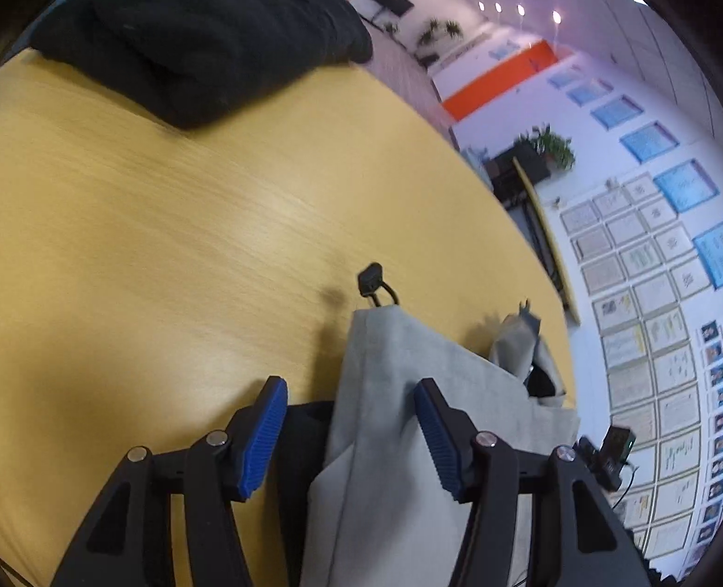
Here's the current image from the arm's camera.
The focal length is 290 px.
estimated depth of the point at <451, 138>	332.6 cm
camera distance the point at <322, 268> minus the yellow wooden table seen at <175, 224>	6.1 cm
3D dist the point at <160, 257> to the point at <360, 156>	23.4 cm
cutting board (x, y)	no cutting board visible
